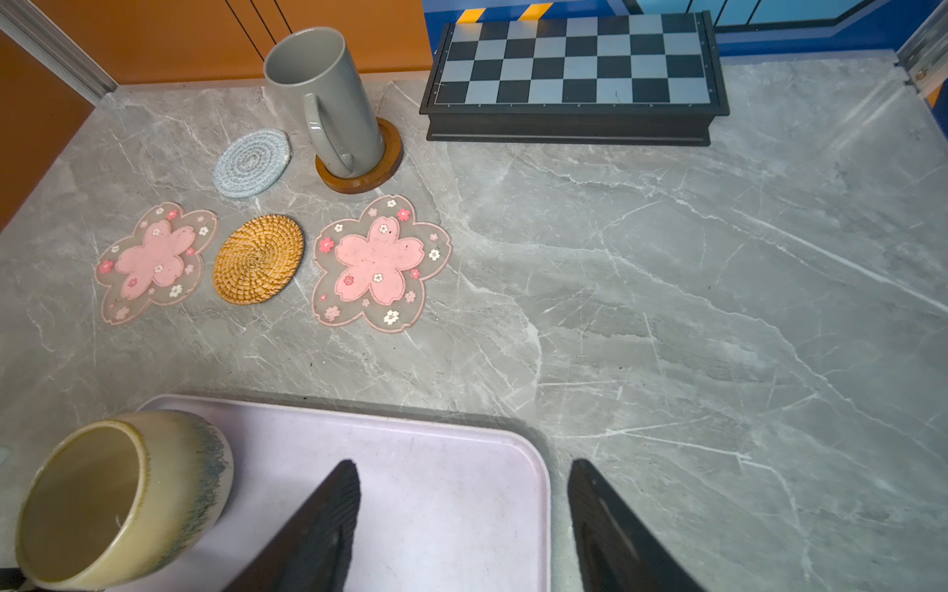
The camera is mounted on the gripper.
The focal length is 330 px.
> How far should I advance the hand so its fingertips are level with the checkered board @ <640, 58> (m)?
0.375m
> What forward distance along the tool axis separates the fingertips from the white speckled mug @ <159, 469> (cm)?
7.9cm
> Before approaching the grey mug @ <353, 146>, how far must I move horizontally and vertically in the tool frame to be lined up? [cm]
Left 12.3cm / up 5.6cm
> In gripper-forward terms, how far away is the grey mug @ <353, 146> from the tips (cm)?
32.3cm
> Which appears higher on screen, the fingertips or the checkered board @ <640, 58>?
The checkered board @ <640, 58>
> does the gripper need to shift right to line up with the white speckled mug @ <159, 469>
No
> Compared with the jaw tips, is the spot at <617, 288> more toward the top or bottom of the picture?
Top
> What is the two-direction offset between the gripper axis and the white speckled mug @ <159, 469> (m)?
Left 0.197m / down 0.105m
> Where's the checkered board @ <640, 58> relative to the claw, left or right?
Right
